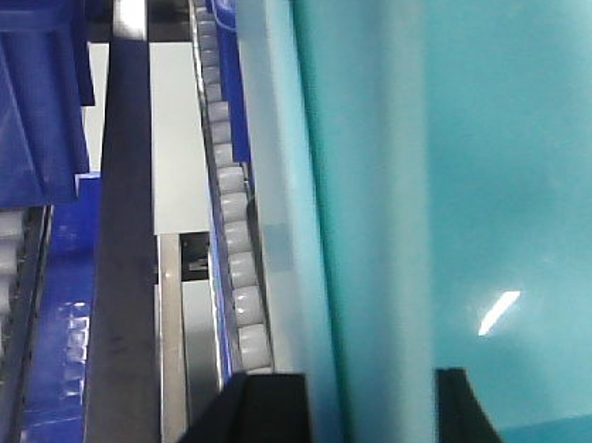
viewer distance to the pale cyan bin @ x=578, y=187	21.5 cm
pixel x=289, y=20 depth	10.3 cm
greater camera distance (pixel x=217, y=239, pixel x=342, y=122)	pixel x=217, y=239
depth to pixel x=240, y=397	10.3 cm
straight-line distance pixel x=342, y=122 to the pale cyan bin @ x=578, y=187	14.8 cm
nearest pick (pixel x=584, y=265, pixel x=427, y=415)	pixel x=427, y=415
pixel x=578, y=306 distance from lens	22.0 cm
